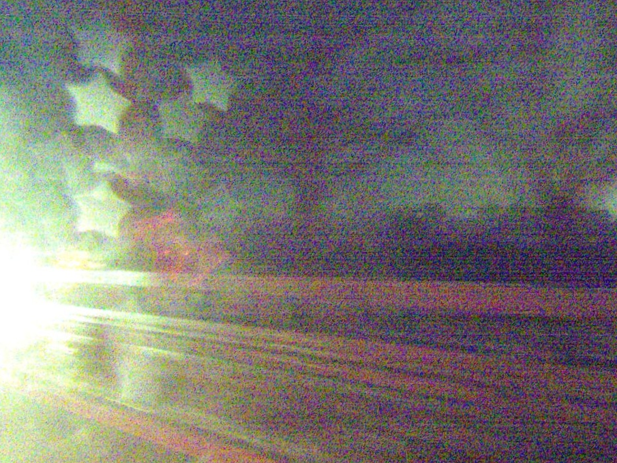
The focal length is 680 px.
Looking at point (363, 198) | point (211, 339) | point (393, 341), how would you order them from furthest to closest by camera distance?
point (211, 339)
point (393, 341)
point (363, 198)

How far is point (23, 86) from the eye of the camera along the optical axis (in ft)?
83.4

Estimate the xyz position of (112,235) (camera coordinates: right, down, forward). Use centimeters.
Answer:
(-285, 6, 1069)

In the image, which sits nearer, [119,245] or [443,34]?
[443,34]

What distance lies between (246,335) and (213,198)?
724cm

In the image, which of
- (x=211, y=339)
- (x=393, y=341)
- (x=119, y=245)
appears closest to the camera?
(x=119, y=245)

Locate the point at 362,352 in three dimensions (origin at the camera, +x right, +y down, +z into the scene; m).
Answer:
(1.97, 4.19, 24.23)

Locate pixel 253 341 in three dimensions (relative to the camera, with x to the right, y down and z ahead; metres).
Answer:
(-2.02, 4.10, 26.71)

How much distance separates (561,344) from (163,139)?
8452 mm

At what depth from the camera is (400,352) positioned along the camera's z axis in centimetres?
2151

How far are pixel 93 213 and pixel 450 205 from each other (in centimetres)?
652

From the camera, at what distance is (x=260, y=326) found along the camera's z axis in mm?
26393

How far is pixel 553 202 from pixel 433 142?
12.3ft

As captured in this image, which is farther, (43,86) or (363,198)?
(43,86)

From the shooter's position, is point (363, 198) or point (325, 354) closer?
point (363, 198)

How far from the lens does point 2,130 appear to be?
24550 millimetres

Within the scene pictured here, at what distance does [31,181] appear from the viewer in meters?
22.8

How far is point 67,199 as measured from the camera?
79.2ft

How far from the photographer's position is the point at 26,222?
24.0 m

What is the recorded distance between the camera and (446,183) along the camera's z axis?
13.4 meters

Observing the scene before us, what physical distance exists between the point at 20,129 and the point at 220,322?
32.1 feet

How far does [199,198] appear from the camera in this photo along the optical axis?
2289cm

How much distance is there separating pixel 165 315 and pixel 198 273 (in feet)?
3.34
